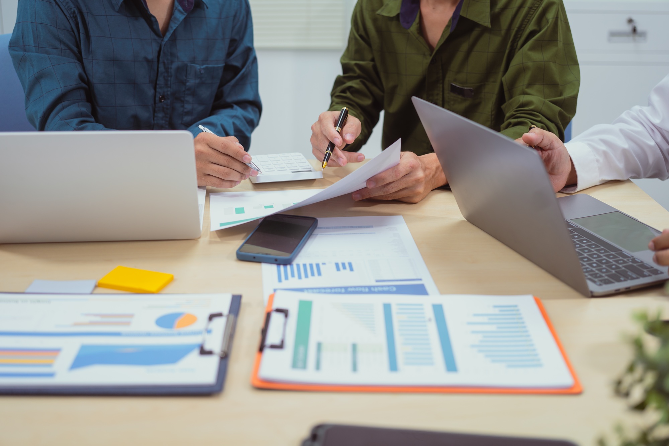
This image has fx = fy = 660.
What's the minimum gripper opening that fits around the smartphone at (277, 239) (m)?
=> 0.06
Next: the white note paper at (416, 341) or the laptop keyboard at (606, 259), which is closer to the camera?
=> white note paper
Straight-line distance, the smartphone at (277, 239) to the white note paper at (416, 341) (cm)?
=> 27
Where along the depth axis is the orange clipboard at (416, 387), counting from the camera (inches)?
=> 23
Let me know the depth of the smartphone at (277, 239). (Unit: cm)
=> 84
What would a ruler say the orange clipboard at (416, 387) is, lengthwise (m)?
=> 0.29
